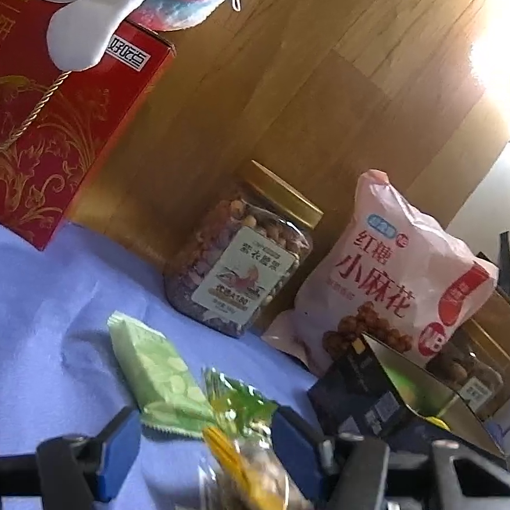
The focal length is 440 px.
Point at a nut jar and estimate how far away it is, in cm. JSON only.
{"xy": [252, 240], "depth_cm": 38.5}
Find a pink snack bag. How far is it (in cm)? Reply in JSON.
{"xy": [397, 280], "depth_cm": 44.3}
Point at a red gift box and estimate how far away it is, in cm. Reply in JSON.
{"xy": [25, 185], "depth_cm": 31.3}
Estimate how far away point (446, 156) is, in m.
0.445
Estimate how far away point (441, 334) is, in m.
0.472
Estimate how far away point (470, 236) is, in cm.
50.9
